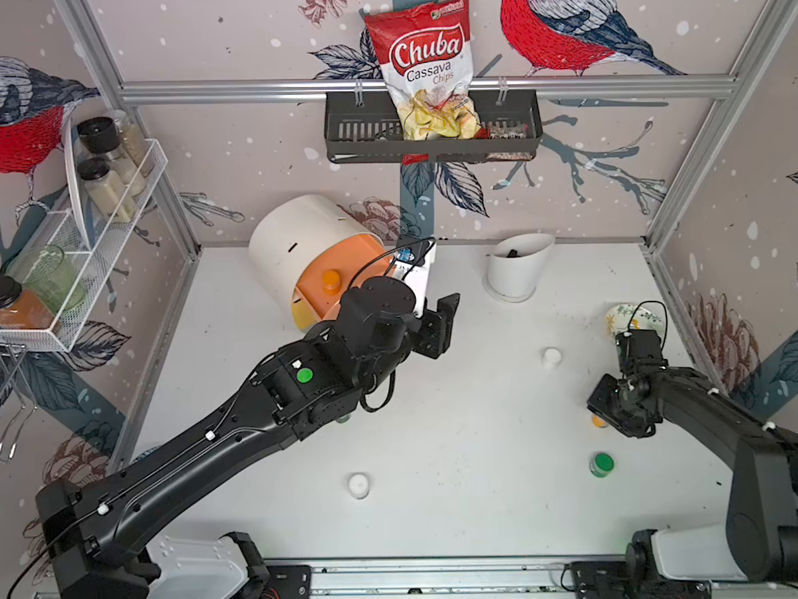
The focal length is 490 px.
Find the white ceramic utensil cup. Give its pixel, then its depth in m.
(513, 265), 1.062 m
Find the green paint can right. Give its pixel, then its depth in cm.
(602, 464), 84.1 cm
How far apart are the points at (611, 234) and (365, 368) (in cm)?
98.5
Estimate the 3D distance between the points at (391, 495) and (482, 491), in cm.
15.8
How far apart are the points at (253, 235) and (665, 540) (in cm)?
82.3
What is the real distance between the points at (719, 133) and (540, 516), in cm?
84.7
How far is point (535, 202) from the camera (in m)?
1.21
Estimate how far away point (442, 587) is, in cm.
76.0
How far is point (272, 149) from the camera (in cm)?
108.6
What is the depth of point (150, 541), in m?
0.42
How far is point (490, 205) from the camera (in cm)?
121.2
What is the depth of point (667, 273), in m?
1.22
